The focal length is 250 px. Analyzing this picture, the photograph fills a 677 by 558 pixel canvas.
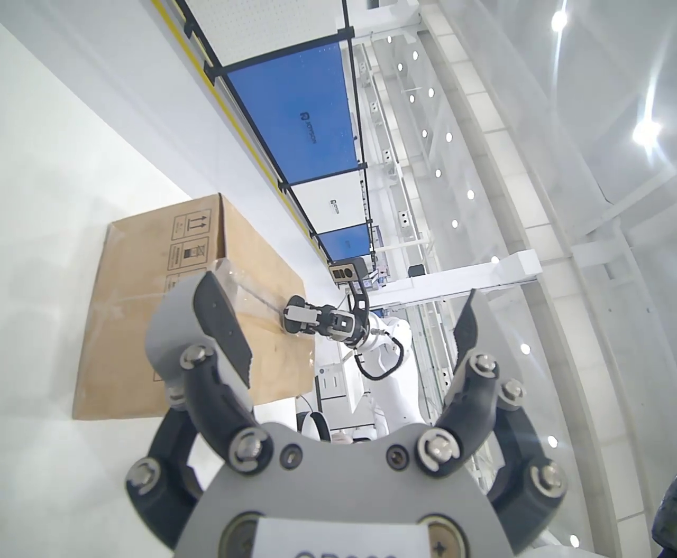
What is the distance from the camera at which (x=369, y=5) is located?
5.129m

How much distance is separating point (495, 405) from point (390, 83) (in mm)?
8530

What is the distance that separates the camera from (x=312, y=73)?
6.782ft

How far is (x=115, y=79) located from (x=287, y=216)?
2.419 metres

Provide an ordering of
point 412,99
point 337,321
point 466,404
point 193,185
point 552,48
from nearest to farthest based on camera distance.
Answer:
point 466,404
point 337,321
point 193,185
point 552,48
point 412,99

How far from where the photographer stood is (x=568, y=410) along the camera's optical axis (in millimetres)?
4210

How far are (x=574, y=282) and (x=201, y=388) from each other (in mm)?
5747

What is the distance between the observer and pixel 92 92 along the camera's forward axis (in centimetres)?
94.8

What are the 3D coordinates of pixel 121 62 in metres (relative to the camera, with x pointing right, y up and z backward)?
(-1.090, 1.051, -1.103)

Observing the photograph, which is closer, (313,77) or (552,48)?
(313,77)

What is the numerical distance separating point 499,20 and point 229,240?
22.089 feet

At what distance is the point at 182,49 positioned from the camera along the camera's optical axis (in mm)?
1614

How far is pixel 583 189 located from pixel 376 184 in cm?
415.4

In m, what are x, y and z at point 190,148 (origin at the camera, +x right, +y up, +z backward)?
(-1.006, 0.845, -1.582)

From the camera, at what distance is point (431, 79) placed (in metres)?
5.782

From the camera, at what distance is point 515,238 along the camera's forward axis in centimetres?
488.8

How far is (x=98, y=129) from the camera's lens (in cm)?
31.6

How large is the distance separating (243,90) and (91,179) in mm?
2445

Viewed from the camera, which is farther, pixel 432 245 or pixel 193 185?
pixel 432 245

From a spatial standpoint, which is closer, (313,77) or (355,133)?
(313,77)

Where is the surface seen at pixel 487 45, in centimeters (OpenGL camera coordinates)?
(276.2, 458.1, -455.6)

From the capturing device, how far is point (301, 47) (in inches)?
73.50

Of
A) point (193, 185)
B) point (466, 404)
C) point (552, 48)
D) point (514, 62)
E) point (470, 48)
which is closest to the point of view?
point (466, 404)
